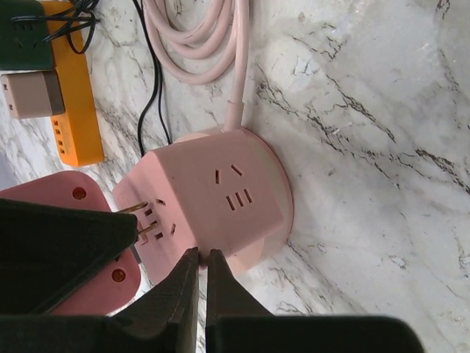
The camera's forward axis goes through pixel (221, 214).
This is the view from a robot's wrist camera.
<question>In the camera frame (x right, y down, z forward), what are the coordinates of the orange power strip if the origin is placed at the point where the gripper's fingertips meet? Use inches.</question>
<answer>(-5.7, -4.3, 8.1)</answer>
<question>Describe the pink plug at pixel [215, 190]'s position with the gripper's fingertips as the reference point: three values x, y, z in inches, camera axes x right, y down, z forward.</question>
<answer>(0.2, -1.2, 0.4)</answer>
